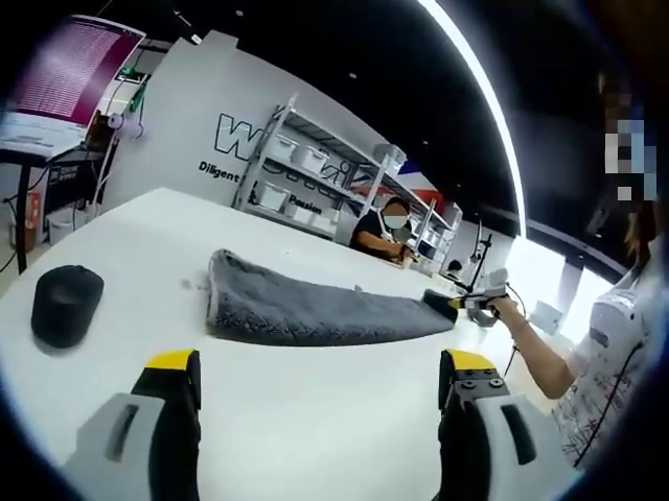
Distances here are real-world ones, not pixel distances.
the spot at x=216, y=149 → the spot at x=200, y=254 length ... 247.0 cm
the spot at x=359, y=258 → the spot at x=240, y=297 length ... 95.2 cm
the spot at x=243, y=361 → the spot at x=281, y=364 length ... 3.8 cm
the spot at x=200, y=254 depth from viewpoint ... 34.2 cm
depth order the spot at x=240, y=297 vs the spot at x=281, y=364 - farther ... The spot at x=240, y=297
